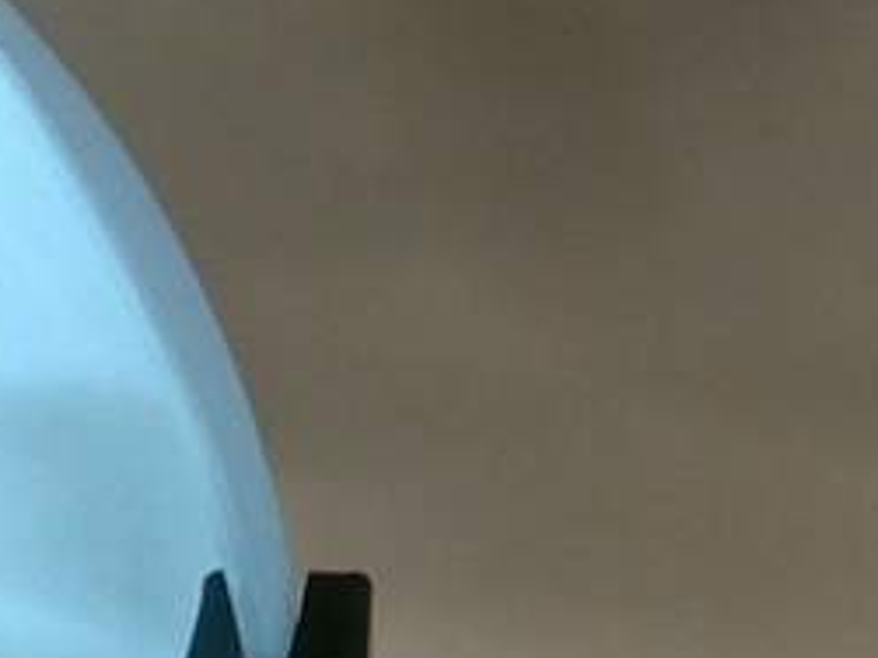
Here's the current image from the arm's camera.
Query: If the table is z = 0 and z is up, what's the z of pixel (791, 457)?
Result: 0.0 inches
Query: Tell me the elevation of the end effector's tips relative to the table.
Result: 8.6 inches
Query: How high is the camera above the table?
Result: 13.2 inches
